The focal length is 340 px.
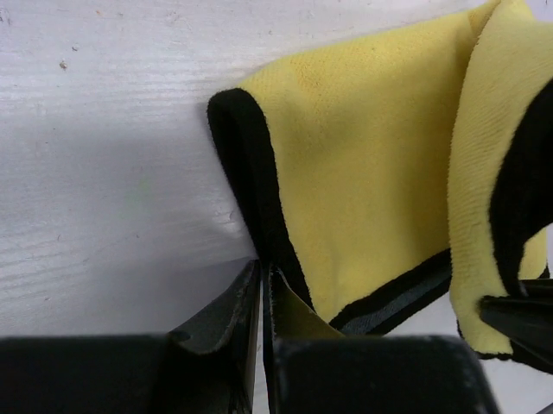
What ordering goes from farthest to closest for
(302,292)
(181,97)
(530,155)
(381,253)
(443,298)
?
(443,298)
(381,253)
(302,292)
(181,97)
(530,155)

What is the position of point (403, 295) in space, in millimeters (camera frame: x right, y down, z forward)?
(68, 48, 186)

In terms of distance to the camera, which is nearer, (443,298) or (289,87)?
(289,87)

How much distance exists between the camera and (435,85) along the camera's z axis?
0.546ft

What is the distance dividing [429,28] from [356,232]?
0.105 metres

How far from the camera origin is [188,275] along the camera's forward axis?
0.455ft

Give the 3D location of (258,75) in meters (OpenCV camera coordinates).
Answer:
(-0.009, -0.052, 0.129)

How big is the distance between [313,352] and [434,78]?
17.0 cm

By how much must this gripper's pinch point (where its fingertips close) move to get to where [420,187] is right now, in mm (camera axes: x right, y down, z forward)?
(82, -36, 32)

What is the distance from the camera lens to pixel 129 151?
121 millimetres

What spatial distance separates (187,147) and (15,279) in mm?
74

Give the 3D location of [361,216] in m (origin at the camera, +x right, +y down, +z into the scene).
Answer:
(0.039, 0.003, 0.165)

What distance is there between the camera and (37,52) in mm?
105

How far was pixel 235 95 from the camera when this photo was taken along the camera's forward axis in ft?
0.386

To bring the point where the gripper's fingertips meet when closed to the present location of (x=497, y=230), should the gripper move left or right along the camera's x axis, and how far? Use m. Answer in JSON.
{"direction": "right", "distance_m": 0.079}

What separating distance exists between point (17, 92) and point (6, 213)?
0.127 feet

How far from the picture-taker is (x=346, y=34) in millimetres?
149

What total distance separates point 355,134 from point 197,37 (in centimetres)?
7.7

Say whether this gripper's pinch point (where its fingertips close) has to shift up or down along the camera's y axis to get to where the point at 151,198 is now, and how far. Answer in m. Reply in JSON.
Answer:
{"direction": "up", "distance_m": 0.029}

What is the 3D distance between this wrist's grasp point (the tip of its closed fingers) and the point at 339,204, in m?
0.045

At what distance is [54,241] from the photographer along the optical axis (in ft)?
0.380

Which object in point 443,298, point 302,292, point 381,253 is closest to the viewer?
point 302,292

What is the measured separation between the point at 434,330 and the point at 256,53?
19.5 centimetres

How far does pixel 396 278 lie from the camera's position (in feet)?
0.609

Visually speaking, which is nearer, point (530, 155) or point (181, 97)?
point (530, 155)

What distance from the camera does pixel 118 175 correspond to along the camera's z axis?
4.75 inches

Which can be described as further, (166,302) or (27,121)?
(166,302)
